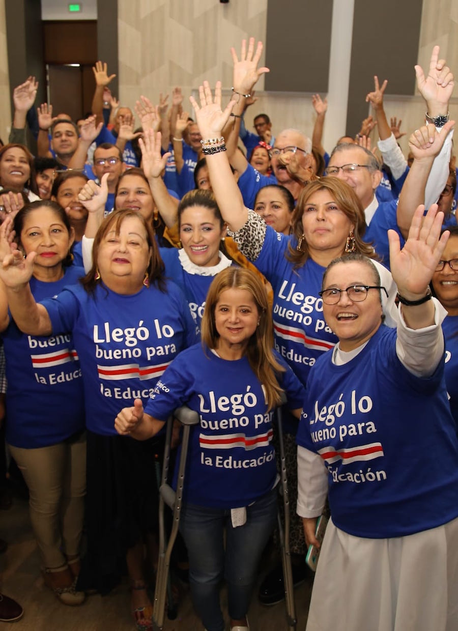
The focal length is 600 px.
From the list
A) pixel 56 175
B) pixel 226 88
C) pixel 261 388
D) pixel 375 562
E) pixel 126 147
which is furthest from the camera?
pixel 226 88

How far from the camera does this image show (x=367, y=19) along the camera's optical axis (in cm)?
880

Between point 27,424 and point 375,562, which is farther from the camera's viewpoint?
point 27,424

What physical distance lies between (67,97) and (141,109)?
7.25 metres

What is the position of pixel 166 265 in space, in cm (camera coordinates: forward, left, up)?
(292, 31, 25)

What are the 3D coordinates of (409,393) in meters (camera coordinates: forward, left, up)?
(1.72, -0.52, -0.23)

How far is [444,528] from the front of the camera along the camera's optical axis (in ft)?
5.82

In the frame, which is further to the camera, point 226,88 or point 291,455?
point 226,88

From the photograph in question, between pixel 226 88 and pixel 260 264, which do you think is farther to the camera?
pixel 226 88

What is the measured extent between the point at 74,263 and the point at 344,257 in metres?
1.60

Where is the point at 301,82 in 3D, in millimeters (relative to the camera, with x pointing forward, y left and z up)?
(9117, -1108, 3557)

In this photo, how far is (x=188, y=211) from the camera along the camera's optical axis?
2.86 m

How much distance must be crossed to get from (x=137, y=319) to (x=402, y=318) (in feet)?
4.15

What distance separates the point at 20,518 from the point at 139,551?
41.7 inches

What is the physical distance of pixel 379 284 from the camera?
1908 millimetres

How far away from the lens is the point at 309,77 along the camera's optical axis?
9.09m

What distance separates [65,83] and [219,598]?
10.0 meters

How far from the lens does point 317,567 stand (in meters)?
2.02

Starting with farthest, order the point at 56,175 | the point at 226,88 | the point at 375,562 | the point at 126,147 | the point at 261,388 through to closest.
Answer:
1. the point at 226,88
2. the point at 126,147
3. the point at 56,175
4. the point at 261,388
5. the point at 375,562

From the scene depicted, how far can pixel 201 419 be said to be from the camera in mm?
2270

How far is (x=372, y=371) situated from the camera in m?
1.78

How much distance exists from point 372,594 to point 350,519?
0.22 meters

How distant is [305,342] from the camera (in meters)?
2.46
